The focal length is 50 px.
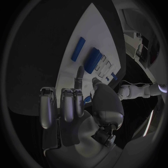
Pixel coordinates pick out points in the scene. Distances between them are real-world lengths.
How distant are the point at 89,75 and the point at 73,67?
3.18 inches

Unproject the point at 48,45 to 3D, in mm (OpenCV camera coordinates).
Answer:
(-78, -70, 76)

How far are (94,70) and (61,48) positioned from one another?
0.140 meters

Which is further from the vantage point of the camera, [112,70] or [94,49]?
[112,70]

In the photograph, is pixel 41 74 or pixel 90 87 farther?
pixel 90 87

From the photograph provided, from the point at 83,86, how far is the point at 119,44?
23.6cm

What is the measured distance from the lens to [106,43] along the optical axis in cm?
12.8

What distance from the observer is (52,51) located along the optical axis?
0.295 feet

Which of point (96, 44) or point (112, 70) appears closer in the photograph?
point (96, 44)

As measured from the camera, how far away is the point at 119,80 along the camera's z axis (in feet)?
1.715

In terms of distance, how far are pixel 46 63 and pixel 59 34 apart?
67mm

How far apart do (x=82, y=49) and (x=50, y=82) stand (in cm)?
13.1

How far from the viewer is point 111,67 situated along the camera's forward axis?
220mm

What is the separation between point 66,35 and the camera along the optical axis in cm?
8.1

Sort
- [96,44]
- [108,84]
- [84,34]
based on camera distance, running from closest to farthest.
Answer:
1. [84,34]
2. [96,44]
3. [108,84]

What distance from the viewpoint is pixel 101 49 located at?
0.446 ft

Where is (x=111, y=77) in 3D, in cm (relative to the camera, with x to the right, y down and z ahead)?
(21.9, -3.6, 31.6)

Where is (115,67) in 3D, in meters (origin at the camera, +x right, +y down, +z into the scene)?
(0.196, -0.082, 0.241)

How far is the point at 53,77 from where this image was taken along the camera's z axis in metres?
0.131

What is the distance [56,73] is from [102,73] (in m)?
0.183

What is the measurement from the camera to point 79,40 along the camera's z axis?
0.090 meters

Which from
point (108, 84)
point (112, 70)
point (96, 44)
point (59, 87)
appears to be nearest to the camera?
point (96, 44)

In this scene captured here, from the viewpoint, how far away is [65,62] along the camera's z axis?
11.8 centimetres
